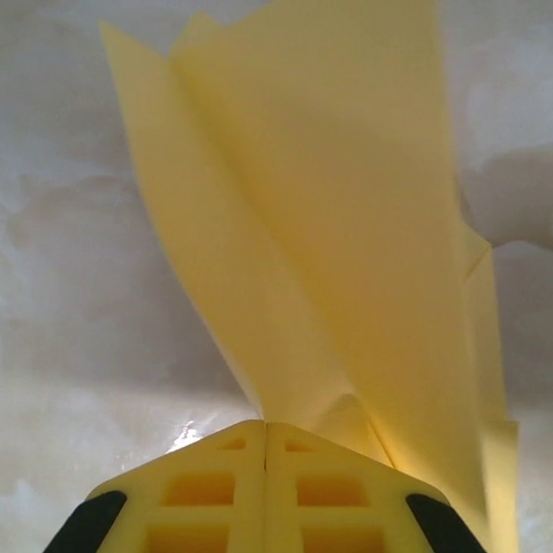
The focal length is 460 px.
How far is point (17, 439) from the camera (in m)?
0.131
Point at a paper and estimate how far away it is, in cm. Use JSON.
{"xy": [289, 143], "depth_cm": 11.6}
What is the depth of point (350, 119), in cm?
11.5
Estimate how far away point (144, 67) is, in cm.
11.6
